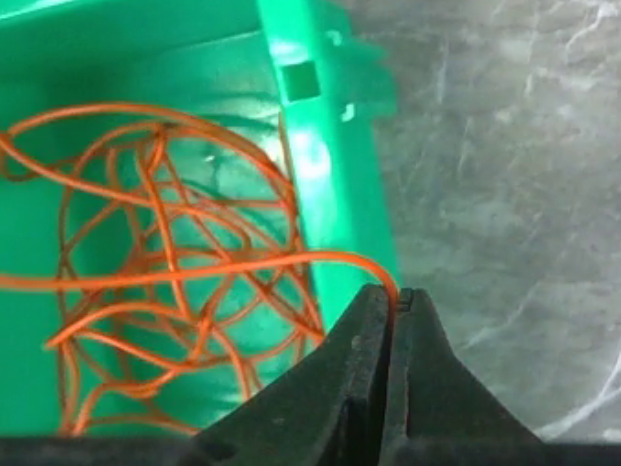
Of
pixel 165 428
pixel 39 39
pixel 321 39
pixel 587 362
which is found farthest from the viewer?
pixel 165 428

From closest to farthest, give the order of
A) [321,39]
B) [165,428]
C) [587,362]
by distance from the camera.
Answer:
[321,39] → [587,362] → [165,428]

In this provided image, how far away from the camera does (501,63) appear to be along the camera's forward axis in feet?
0.715

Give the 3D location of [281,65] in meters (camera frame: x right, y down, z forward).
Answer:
(-0.005, -0.033, 0.155)

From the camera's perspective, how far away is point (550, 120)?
0.216m

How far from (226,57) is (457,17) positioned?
67 millimetres

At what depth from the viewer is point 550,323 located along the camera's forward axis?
0.226 m

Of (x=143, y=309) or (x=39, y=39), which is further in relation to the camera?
(x=143, y=309)

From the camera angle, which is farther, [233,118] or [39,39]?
[233,118]

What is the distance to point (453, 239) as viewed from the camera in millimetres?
230

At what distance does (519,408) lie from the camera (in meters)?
0.233

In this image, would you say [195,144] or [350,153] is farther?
[195,144]

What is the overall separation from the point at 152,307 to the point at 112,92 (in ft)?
0.210

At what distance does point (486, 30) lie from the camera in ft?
0.714

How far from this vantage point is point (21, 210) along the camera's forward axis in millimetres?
231

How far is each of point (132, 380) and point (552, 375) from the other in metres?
0.127

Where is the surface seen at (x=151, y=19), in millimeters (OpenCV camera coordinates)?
(-36, -50, 191)

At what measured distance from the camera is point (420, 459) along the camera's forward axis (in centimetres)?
3.3

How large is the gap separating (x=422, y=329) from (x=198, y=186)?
13.8 centimetres

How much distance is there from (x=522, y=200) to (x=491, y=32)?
4.9 cm

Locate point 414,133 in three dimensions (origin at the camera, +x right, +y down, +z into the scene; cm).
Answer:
(3.1, -2.9, 22.8)

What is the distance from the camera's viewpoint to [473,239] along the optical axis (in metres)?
0.228
